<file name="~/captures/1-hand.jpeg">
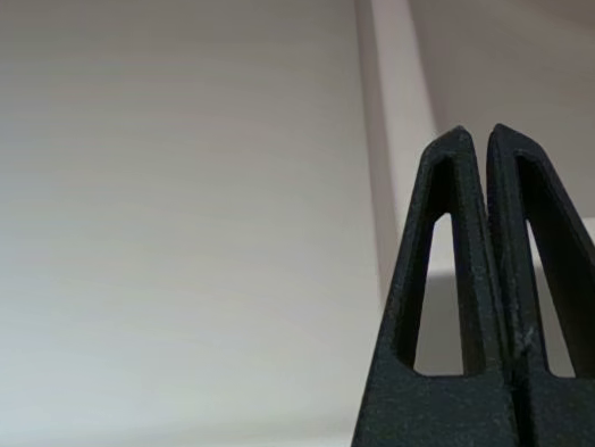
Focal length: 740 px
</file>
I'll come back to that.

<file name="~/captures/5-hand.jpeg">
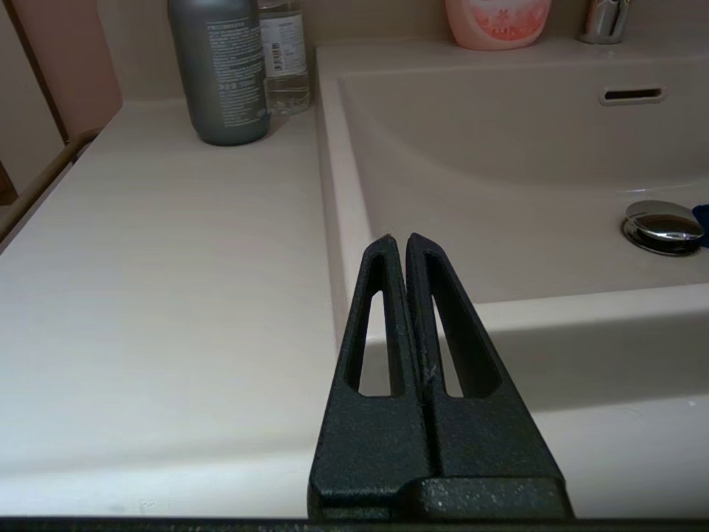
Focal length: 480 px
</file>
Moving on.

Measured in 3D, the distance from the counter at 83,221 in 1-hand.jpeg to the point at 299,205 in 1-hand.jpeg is 8.4 cm.
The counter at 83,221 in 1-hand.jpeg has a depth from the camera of 30.2 cm.
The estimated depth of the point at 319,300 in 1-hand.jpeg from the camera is 25.5 cm.
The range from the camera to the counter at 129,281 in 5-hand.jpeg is 29.5 cm.
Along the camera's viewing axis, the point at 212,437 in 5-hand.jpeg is 21.0 cm out.
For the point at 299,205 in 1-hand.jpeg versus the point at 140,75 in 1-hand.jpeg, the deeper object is the point at 140,75 in 1-hand.jpeg.
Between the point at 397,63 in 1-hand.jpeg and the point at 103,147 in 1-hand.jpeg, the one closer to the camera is the point at 397,63 in 1-hand.jpeg.
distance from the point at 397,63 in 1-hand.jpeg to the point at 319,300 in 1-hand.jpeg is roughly 8.4 cm
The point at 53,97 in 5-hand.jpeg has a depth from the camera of 54.7 cm.
